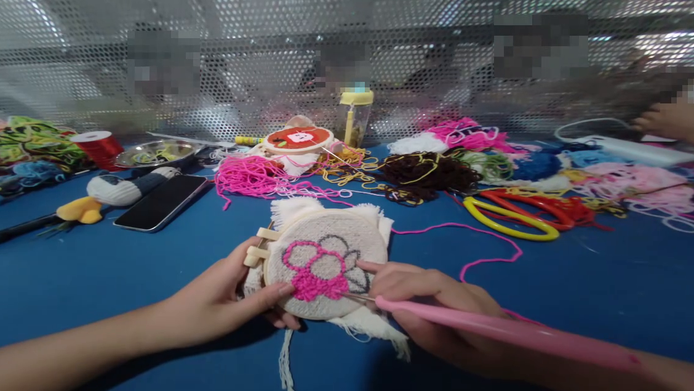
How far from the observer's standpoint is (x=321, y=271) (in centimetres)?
17.2

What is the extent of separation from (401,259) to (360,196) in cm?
14.8

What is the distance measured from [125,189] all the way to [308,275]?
0.35m

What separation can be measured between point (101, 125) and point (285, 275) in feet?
2.76

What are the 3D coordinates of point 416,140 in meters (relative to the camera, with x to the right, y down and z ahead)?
(0.153, -0.169, 0.528)

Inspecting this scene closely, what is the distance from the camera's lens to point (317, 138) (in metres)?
0.43

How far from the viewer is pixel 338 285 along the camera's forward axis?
0.587 feet

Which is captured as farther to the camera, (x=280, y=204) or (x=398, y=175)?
(x=398, y=175)

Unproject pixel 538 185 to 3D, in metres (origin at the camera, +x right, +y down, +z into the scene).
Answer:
(0.312, -0.021, 0.430)

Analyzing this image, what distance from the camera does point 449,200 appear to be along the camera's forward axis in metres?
0.38

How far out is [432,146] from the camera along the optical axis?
495 mm

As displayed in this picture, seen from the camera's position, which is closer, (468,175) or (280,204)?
(280,204)

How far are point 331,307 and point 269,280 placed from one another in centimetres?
6.7

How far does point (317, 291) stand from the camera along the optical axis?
6.48 inches

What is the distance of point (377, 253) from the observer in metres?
0.21

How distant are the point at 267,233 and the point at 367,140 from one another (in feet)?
1.65

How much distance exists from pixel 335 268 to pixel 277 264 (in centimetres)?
5.6

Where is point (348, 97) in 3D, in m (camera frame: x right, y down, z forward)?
(-0.001, -0.264, 0.426)

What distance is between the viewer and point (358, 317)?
0.18 meters

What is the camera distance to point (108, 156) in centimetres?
31.6
